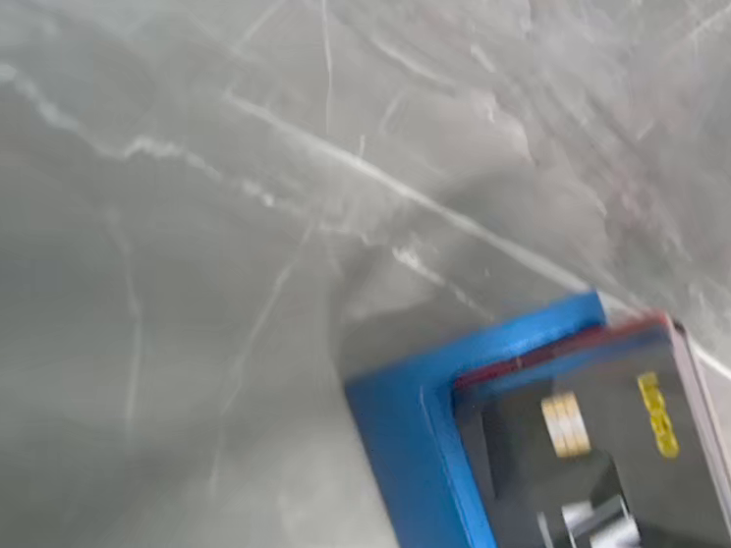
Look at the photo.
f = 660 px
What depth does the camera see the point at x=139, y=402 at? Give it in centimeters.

14 centimeters

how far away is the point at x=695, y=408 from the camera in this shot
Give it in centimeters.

11 centimeters

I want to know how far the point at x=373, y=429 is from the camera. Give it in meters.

0.15 meters

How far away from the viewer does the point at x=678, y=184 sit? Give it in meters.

0.22 meters

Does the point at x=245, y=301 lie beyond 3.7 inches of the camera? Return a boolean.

true

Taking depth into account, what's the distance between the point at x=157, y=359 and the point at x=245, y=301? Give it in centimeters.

2 centimeters

